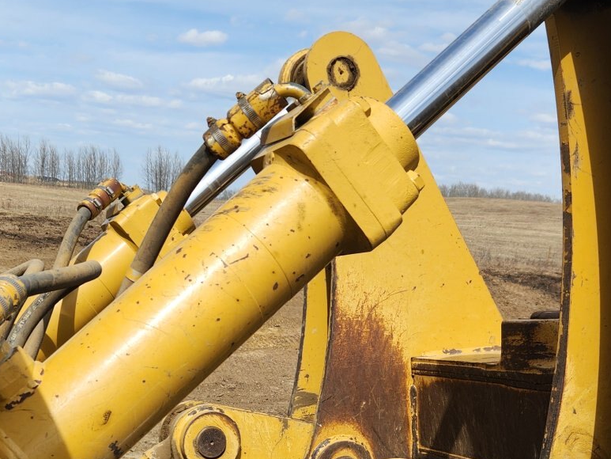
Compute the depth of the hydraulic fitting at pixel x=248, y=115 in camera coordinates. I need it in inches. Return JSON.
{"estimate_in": 83.0}
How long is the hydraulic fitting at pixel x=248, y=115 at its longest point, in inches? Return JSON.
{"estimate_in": 7.3}
